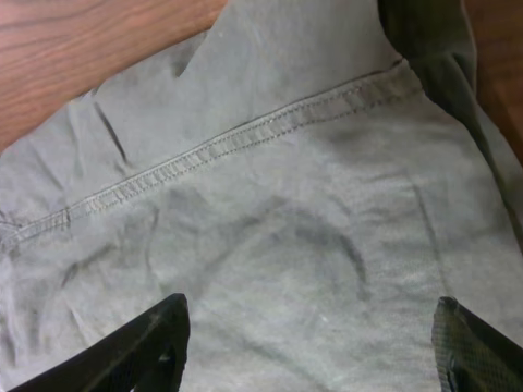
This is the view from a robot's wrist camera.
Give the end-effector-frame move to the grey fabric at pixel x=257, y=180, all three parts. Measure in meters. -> left 0.027 m, up 0.005 m, forward 0.089 m
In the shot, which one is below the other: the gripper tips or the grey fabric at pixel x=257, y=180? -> the gripper tips
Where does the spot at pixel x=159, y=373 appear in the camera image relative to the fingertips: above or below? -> below
